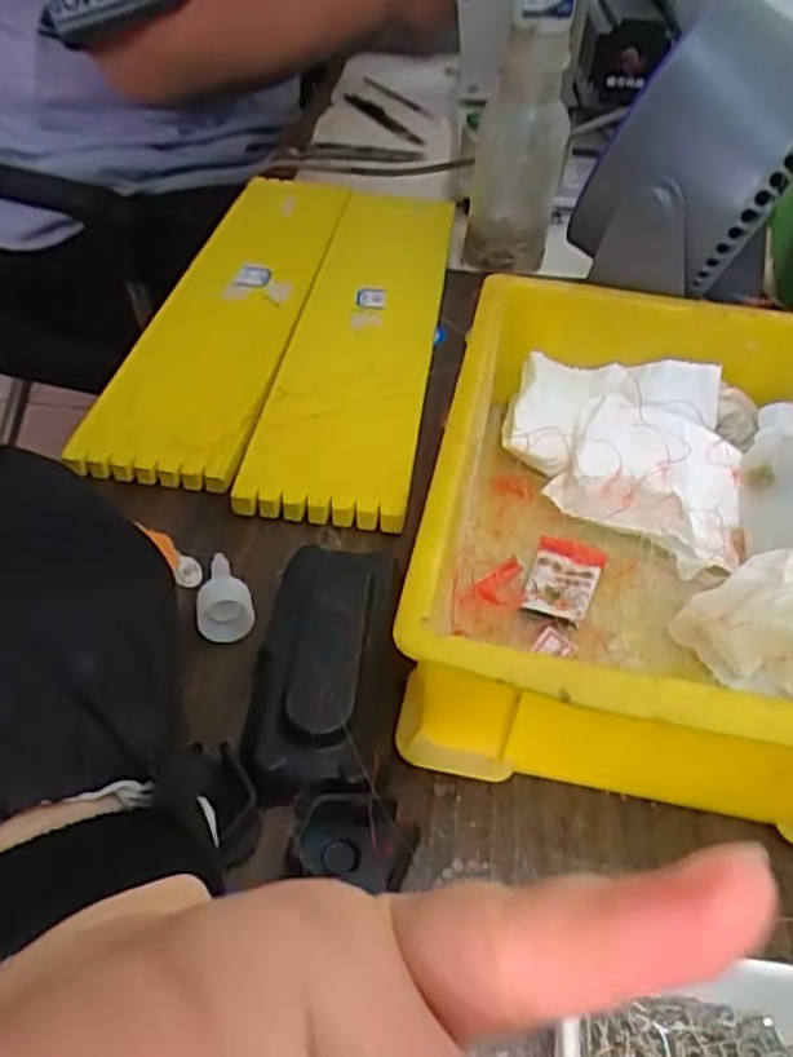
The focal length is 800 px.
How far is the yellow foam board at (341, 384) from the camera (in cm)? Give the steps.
Endpoints: (364, 195), (310, 523)
Actual size ≈ 20.4 cm
Size in pixels = sqrt((364 - 310)^2 + (523 - 195)^2) = 332 px
Distance from the camera = focal length * actual size / size in pixels = 800 * 20.4 / 332 = 49.2 cm
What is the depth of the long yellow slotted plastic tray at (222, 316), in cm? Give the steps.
Endpoints: (264, 180), (141, 483)
Actual size ≈ 20.4 cm
Size in pixels = sqrt((264 - 141)^2 + (483 - 180)^2) = 327 px
Distance from the camera = focal length * actual size / size in pixels = 800 * 20.4 / 327 = 49.9 cm
